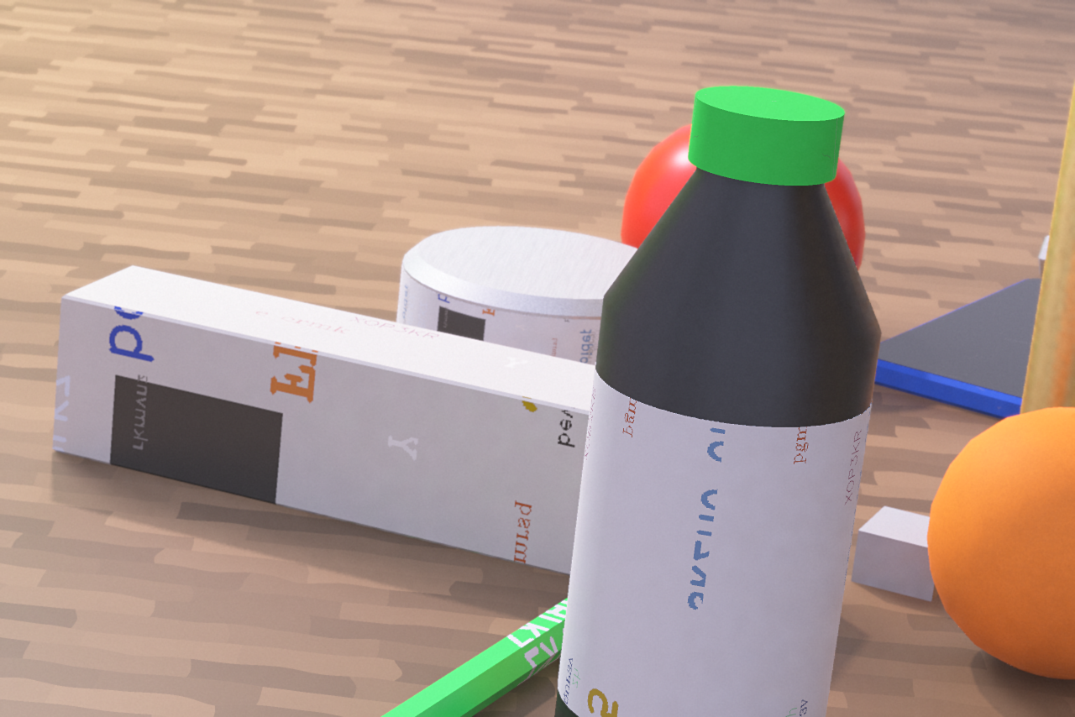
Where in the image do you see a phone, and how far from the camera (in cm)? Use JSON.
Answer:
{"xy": [967, 353], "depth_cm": 90.2}

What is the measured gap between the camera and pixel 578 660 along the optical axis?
0.589m

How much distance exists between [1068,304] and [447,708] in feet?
0.832

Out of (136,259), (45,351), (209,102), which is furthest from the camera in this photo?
(209,102)

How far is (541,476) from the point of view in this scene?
2.300 ft

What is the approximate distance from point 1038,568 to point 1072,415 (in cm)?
4.3

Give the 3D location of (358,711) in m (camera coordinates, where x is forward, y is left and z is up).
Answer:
(0.616, 0.039, -0.077)

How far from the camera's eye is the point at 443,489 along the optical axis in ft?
2.335

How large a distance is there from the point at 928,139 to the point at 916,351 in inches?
14.33

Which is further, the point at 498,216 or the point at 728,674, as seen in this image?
the point at 498,216

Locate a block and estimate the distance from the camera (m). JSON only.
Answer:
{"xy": [894, 554], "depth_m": 0.716}

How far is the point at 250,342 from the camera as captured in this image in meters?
0.722

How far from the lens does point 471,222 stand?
1027 millimetres

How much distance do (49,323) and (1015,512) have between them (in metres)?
0.335

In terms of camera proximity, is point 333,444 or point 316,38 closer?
point 333,444

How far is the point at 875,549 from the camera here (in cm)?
71.8

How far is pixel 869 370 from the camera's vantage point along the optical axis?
0.570 meters

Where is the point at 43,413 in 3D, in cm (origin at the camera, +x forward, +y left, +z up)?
(78.0, 13.6, -1.5)

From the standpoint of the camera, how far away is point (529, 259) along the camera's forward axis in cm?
85.3
